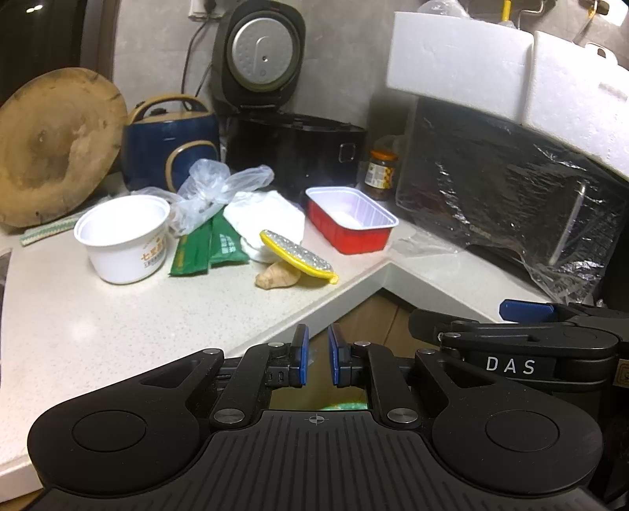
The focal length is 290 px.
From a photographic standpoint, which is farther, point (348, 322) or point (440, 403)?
point (348, 322)

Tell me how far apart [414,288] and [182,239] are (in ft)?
1.263

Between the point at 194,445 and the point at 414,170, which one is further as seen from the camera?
the point at 414,170

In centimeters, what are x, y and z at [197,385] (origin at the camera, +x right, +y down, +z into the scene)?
(-3.2, 3.4, 7.0)

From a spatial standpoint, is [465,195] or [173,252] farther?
[465,195]

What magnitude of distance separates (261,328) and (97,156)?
0.528 meters

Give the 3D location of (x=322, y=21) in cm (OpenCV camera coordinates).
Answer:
(2.3, -73.4, 68.6)

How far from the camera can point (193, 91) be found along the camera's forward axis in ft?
2.073

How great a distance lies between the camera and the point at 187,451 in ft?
0.150

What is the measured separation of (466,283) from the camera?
451mm

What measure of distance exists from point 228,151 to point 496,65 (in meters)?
0.607

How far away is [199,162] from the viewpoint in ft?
1.612

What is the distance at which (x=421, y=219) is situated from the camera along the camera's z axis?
586mm

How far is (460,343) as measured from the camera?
0.396ft

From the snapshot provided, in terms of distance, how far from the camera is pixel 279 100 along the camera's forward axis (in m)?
0.750

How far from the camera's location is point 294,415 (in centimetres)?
6.0

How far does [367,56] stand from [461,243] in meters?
0.559

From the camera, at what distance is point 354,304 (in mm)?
442

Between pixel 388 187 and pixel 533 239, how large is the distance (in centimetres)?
37.7

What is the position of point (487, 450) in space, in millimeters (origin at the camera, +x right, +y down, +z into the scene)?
(35, 39, 43)

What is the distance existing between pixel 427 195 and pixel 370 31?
0.504 m

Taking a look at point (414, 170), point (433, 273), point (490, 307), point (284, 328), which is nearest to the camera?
point (284, 328)

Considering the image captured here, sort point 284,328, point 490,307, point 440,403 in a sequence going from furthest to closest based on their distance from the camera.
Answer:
point 490,307, point 284,328, point 440,403
